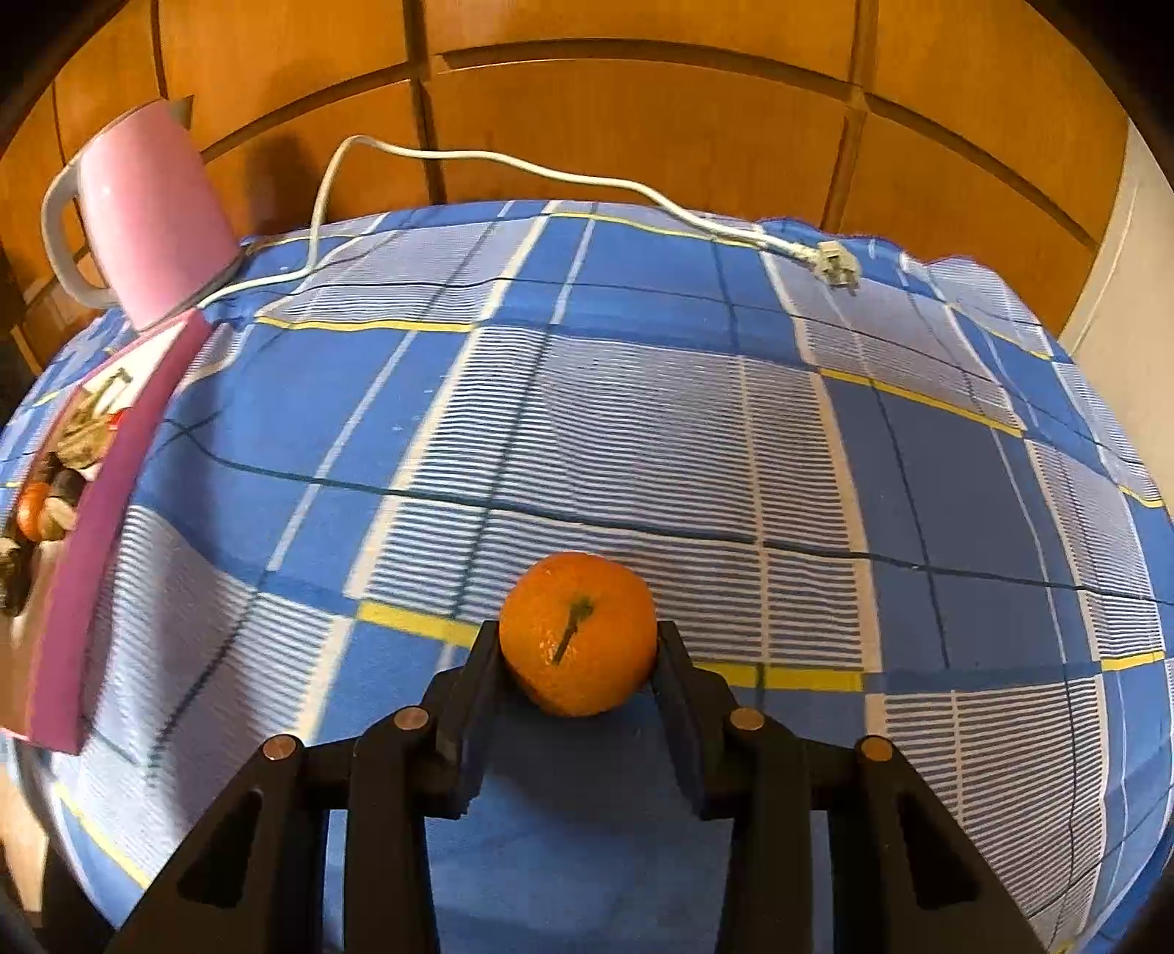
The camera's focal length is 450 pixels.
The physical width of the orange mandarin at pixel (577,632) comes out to 0.037 m.
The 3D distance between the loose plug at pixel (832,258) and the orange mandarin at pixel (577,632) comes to 0.307 m.
